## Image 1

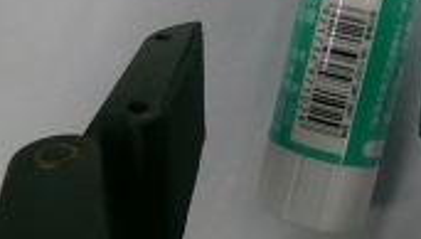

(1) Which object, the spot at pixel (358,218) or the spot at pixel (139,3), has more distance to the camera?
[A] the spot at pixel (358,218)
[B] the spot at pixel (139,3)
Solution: B
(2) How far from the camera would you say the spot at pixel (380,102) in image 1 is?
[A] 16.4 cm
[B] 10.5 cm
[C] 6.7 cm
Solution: B
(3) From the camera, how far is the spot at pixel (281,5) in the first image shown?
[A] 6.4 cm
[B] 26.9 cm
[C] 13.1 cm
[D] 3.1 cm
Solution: C
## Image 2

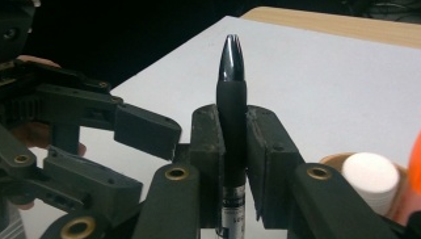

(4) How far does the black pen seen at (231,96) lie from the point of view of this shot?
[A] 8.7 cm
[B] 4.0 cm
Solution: A
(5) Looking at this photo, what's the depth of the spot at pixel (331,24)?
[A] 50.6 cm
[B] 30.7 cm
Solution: A
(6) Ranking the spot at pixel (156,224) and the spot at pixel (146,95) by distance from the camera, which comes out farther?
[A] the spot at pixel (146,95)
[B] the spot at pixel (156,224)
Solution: A
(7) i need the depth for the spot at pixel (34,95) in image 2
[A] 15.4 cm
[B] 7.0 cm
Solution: A
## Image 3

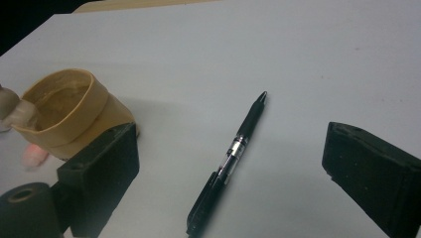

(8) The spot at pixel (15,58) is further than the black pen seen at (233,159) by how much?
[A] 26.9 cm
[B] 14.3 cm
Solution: A
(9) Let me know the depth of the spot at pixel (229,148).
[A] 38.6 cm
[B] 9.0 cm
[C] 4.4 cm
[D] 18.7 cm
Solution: D
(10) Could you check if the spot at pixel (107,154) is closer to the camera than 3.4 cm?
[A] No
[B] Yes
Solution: A
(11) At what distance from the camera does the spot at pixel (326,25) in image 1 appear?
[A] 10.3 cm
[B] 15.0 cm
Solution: A
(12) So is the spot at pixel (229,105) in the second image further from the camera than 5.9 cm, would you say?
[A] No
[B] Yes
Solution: B
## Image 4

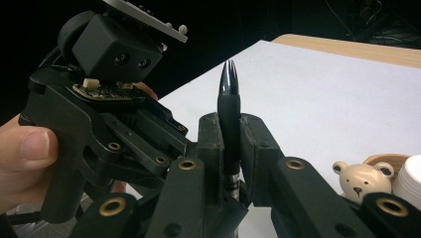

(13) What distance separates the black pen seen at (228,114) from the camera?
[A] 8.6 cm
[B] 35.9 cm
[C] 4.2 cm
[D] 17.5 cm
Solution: A
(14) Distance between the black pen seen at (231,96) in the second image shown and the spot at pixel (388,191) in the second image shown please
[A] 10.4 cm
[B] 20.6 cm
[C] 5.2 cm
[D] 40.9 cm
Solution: A
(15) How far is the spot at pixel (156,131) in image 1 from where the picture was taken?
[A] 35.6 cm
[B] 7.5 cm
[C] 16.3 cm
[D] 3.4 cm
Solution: B
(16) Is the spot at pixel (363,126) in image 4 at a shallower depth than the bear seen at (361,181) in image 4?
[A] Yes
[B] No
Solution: B
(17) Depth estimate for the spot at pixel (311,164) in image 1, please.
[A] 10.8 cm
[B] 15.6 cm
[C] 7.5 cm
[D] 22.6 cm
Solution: A
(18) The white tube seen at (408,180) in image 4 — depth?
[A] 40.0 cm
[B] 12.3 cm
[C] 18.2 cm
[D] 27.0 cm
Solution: B
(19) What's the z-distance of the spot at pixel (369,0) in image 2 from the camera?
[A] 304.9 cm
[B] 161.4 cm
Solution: B
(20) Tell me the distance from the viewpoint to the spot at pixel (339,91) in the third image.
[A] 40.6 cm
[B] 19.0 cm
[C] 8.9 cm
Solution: B
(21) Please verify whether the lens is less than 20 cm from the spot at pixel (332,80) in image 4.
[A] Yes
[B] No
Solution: B
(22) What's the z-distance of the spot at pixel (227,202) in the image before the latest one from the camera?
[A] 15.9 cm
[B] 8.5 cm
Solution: A
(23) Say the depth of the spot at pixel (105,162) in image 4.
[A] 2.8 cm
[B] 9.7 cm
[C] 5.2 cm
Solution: B
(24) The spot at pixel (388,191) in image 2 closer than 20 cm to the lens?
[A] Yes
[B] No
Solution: A
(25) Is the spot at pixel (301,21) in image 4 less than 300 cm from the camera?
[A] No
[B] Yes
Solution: B
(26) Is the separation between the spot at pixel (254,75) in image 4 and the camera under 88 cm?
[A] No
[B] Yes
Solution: B
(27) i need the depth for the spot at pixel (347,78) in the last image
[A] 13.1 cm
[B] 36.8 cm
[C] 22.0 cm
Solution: B
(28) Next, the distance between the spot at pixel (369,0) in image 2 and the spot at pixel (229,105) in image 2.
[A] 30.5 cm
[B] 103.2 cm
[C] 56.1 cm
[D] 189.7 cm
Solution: D
